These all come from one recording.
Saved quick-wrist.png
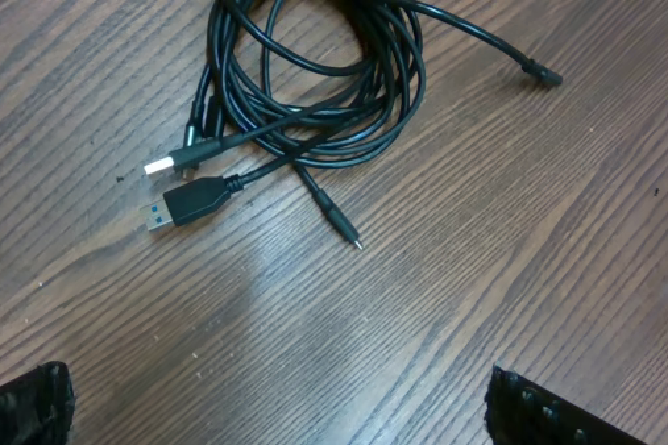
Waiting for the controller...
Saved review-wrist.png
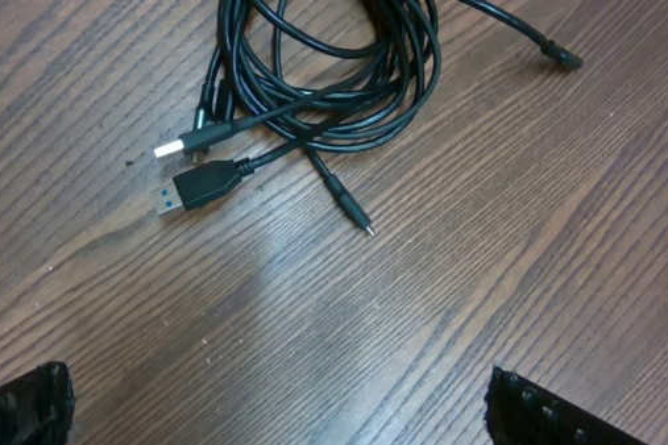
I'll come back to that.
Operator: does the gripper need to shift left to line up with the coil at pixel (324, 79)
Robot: Nope
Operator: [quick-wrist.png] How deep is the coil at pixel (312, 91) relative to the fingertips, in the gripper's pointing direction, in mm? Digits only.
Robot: 189
